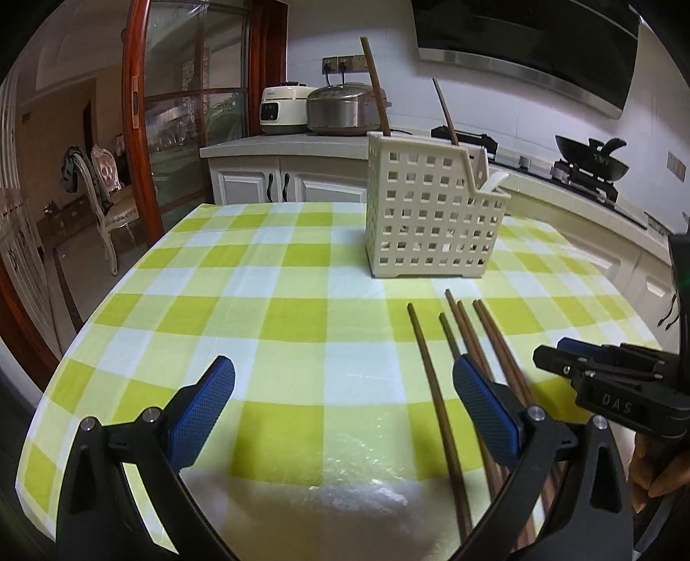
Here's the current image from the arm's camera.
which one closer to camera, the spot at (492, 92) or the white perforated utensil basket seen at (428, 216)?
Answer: The white perforated utensil basket seen at (428, 216)
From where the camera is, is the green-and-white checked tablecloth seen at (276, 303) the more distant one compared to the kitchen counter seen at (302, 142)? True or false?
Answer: False
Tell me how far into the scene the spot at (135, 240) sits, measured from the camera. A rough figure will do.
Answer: 196 cm
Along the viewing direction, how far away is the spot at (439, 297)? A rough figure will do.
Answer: 27 cm
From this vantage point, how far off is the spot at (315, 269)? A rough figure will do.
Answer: 30 cm
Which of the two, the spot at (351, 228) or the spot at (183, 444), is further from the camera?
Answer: The spot at (351, 228)
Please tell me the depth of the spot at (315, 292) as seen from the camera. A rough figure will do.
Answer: 27 cm
